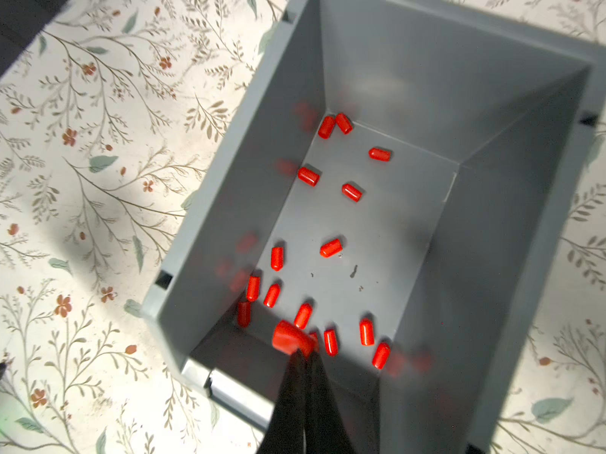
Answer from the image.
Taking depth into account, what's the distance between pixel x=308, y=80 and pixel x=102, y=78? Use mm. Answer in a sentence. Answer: The distance from pixel x=308, y=80 to pixel x=102, y=78 is 254 mm.
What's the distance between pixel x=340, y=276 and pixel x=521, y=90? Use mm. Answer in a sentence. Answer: In the real scene, pixel x=340, y=276 and pixel x=521, y=90 are separated by 162 mm, point to point.
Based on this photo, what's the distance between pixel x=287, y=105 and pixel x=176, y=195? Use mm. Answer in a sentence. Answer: Measured point to point, pixel x=287, y=105 and pixel x=176, y=195 are 153 mm apart.
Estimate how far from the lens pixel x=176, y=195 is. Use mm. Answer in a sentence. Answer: The estimated depth of pixel x=176, y=195 from the camera is 250 mm.
